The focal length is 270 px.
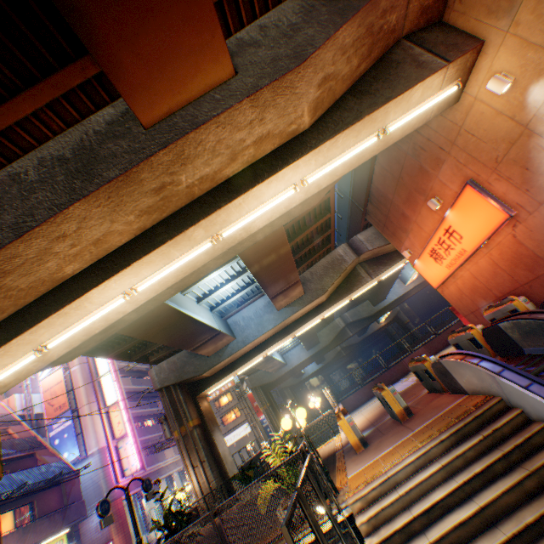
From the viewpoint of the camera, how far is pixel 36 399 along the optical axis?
92.2 feet

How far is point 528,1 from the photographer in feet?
17.5

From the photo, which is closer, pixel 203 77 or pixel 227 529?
pixel 203 77

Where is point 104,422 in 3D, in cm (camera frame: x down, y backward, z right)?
(1513, -2728, -1684)

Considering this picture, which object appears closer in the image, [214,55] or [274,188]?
[214,55]

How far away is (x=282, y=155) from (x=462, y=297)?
1141cm

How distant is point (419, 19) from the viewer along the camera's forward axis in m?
6.71

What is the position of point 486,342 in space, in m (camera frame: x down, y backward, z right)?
(2.23, -8.66, 6.83)

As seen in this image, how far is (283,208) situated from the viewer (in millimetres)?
7258

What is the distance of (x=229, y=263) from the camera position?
13039mm

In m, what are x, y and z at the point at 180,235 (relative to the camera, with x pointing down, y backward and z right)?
(-0.80, -6.05, -2.03)

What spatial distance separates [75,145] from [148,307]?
4.78 m

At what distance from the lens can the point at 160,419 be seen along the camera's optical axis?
21078mm

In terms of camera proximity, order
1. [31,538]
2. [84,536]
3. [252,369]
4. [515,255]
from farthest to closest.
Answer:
[252,369]
[84,536]
[31,538]
[515,255]

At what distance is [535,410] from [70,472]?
27.6 meters

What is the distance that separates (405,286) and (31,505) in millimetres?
42991

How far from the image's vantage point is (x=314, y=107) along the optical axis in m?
6.12

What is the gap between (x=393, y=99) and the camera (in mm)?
6242

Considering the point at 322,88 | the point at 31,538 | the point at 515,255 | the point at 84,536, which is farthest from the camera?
the point at 84,536

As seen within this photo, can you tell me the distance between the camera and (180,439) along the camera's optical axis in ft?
53.9

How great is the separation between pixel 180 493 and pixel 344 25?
787 inches

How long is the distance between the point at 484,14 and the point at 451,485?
980 centimetres

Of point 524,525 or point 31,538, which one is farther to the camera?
point 31,538
